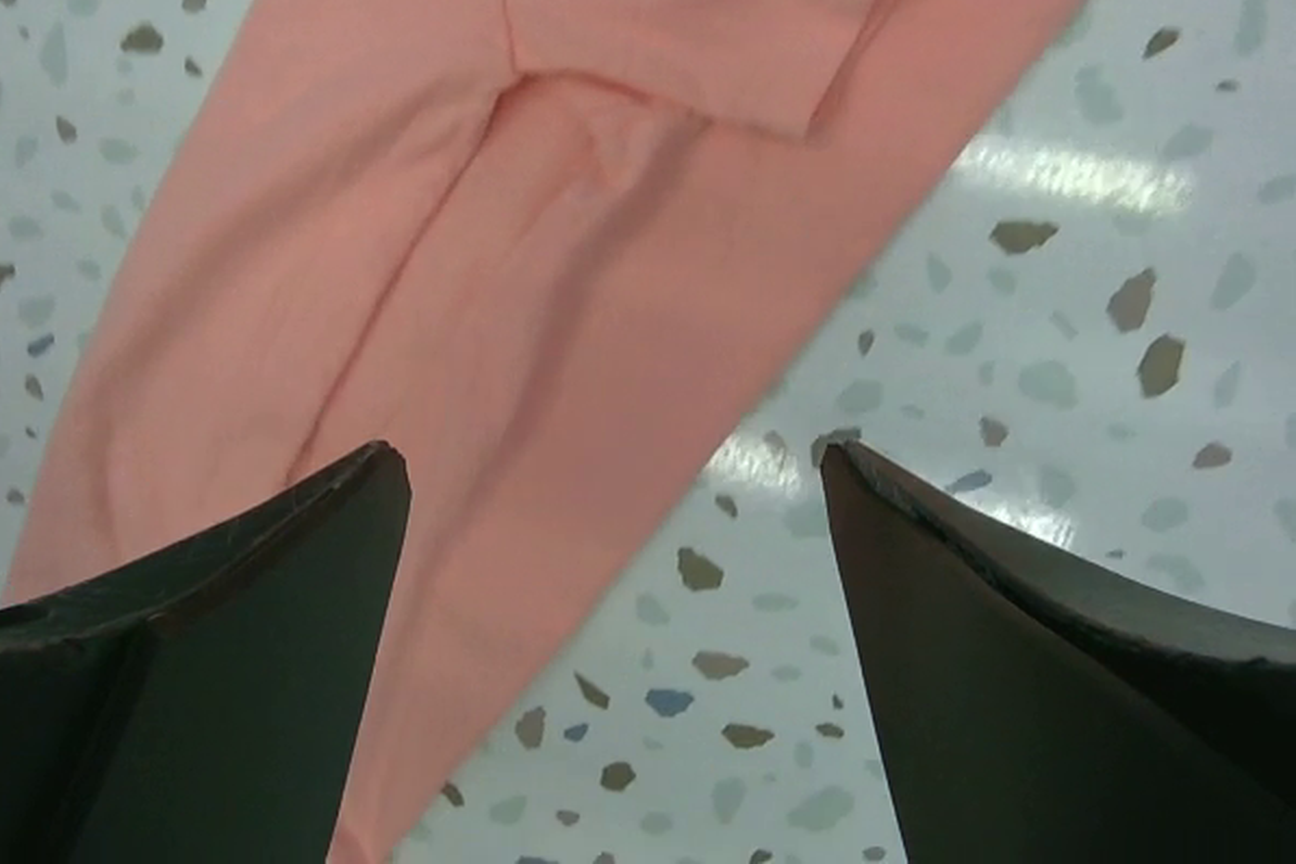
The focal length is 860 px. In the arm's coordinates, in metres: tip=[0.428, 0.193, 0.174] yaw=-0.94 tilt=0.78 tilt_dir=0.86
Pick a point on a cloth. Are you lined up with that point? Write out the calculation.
Cloth: pixel (580, 103)
Spot straight below the gripper: (713, 352)
Error right in the image ≈ -0.046 m
Error up in the image ≈ 0.087 m
Image right, in the arm's axes = (cos(yaw), sin(yaw)) = (cos(-0.94), sin(-0.94)) = (0.590, -0.808)
Image up, in the arm's axes = (-sin(yaw), cos(yaw)) = (0.808, 0.590)
Move = error right · image right + error up · image up = -0.046 · (0.590, -0.808) + 0.087 · (0.808, 0.590) = (0.043, 0.088) m
Goal = tip + move = (0.428, 0.193) + (0.043, 0.088) = (0.471, 0.281) m
Length of the move = √(0.043² + 0.088²) = 0.098 m
Lined up (within 0.02 m)? 0.098 ≥ 0.02, so no
